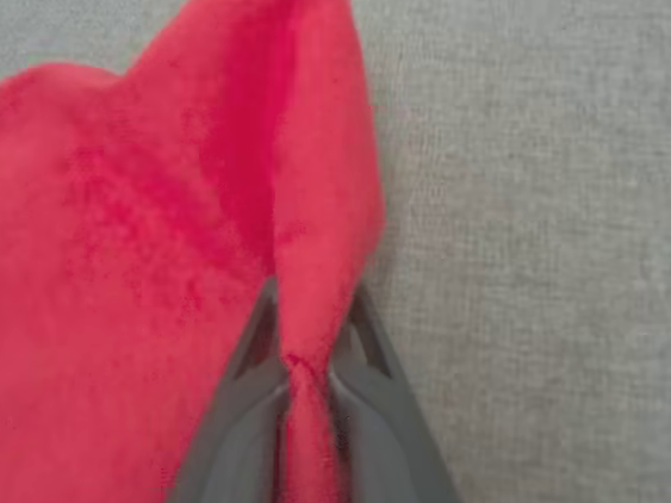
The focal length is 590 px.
The z-distance from the camera to the spot at [39, 225] is thirteen centimetres.
Of the spot at [261, 473] and the red cloth @ [47, 336], the one farther from the camera is the red cloth @ [47, 336].
Of the spot at [8, 20] and the spot at [116, 163], the one with the larger depth is the spot at [8, 20].
In camera coordinates, the spot at [161, 274] has a depth of twelve centimetres.
The 3D distance between the spot at [8, 20] and the spot at [48, 261] comes to twelve centimetres.
